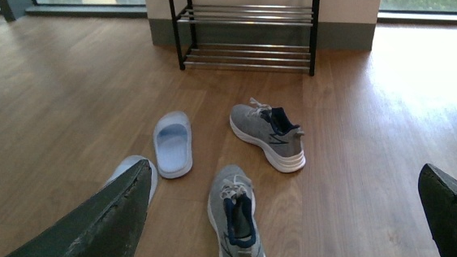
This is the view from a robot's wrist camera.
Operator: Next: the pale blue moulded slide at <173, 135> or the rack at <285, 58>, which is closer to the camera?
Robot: The pale blue moulded slide
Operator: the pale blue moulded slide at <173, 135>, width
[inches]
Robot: 3.7 inches
